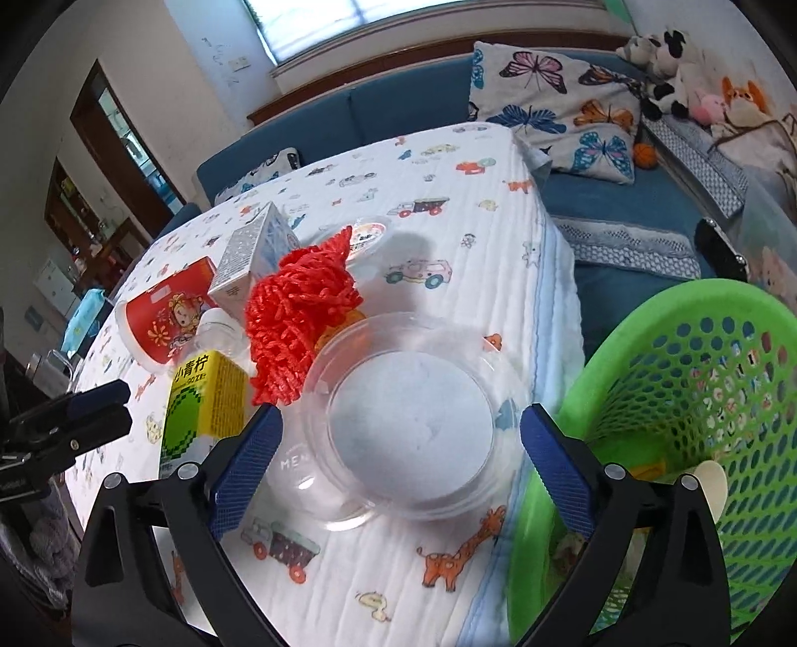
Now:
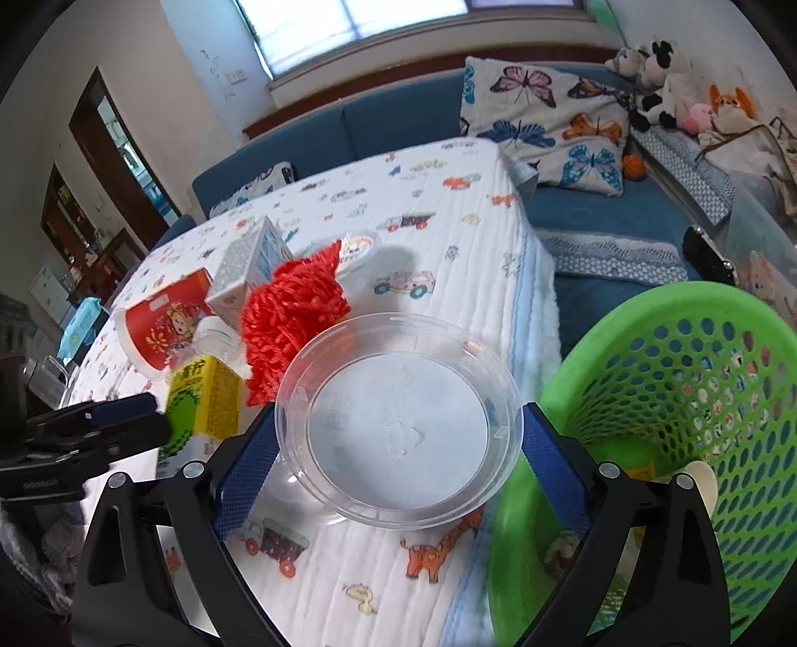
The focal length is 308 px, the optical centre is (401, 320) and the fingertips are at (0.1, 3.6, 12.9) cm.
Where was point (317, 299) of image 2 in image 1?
[325, 291]
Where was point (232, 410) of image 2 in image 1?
[237, 409]
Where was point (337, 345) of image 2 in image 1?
[356, 340]
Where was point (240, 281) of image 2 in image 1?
[244, 271]
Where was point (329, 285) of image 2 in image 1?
[338, 275]
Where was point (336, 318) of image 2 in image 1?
[347, 310]
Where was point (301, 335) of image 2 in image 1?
[309, 330]
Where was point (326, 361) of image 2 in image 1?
[345, 356]
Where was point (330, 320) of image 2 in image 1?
[340, 313]
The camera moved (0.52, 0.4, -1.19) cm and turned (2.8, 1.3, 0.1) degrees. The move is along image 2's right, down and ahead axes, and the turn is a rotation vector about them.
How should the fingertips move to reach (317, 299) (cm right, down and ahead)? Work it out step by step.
Match in image 1: (325, 291)
Lens distortion: small
With the camera's turn undone = (325, 291) rotated by (-2.8, -1.3, -0.1) degrees = (318, 306)
Disparity in y = 306 - 299 = 7 px, too small to triangulate
Depth by eye ≈ 16.1 cm
Right of the camera = (x - centre x) * depth / focal length = (317 - 401) * 16.1 / 308 = -4.4 cm
Down from the camera = (y - centre y) * depth / focal length = (299 - 320) * 16.1 / 308 = -1.1 cm
Offset = (right, down, depth) - fingertips = (-4.4, -1.1, 16.1) - (0.1, 3.6, 12.9) = (-4.5, -4.7, 3.2) cm
Would the fingertips close on that exact spot? no
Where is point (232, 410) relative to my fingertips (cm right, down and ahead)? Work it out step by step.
Match in image 1: (237, 409)
Lens distortion: too large to triangulate
Depth by eye ≈ 18.2 cm
Right of the camera ≈ -11.6 cm
Down from the camera ≈ 6.2 cm
Offset = (right, down, depth) - fingertips = (-11.6, 6.2, 18.2) - (0.1, 3.6, 12.9) = (-11.7, 2.6, 5.3) cm
Would the fingertips close on that exact spot? no
